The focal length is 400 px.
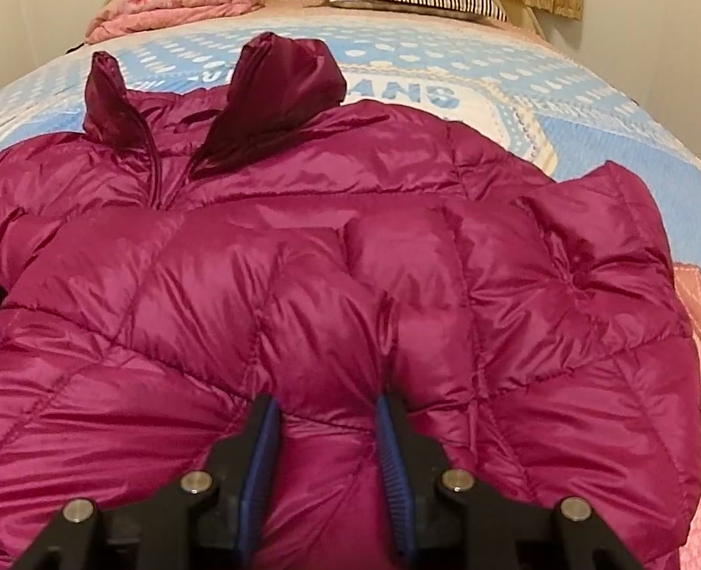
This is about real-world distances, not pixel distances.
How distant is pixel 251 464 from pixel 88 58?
1039mm

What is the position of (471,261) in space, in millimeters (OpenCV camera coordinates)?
(43, -8, 136)

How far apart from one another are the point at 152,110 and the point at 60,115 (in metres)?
0.217

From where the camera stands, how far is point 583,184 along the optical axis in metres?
0.162

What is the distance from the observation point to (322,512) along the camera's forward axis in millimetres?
87

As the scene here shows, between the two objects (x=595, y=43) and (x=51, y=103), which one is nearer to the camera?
(x=51, y=103)

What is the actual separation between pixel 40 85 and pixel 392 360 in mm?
891

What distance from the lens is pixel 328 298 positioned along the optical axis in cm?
11.9

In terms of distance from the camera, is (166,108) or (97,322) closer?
(97,322)

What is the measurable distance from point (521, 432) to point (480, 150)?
0.172 m

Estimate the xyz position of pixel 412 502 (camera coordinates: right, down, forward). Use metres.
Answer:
(0.013, 0.042, 0.069)

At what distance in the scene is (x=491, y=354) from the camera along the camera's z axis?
0.119 metres

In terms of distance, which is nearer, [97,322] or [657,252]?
[97,322]

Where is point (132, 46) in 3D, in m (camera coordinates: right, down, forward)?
(-0.477, -0.549, 0.683)

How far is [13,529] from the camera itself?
0.058 meters

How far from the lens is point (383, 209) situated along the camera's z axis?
0.527ft

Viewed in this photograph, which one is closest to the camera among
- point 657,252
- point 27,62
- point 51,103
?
point 657,252

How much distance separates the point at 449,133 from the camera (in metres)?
0.227

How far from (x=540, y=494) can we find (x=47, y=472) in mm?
131

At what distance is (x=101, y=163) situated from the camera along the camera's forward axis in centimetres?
19.6

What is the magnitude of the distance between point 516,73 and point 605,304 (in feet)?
1.700

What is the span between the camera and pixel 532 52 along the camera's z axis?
2.282ft

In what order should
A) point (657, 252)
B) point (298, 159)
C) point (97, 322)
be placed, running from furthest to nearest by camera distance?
point (298, 159)
point (657, 252)
point (97, 322)
